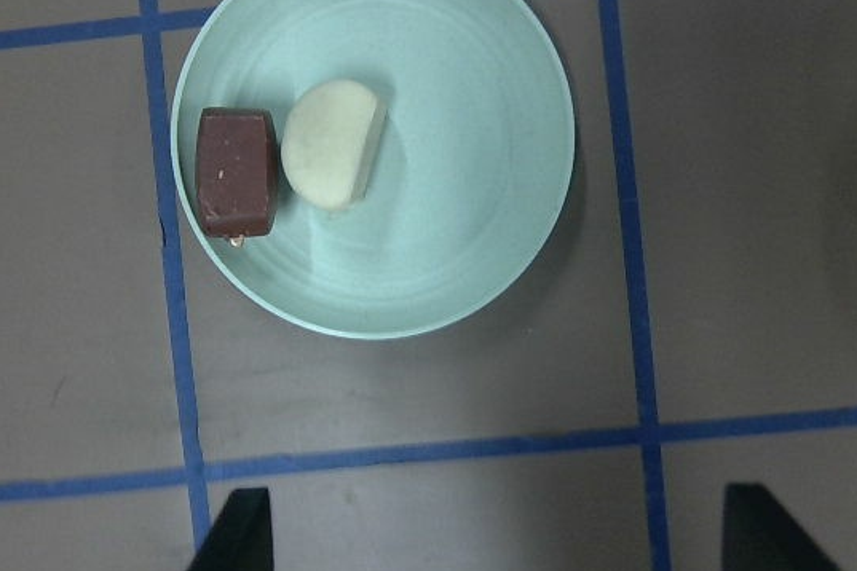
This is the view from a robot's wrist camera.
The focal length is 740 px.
Along the line the hand is pointing, how far ahead of the fingertips does the mint-green round plate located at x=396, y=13 lie (inches)? Round it.
Answer: 9 inches
Is the target, the mint-green round plate, left or right of where the fingers are?
Answer: Left
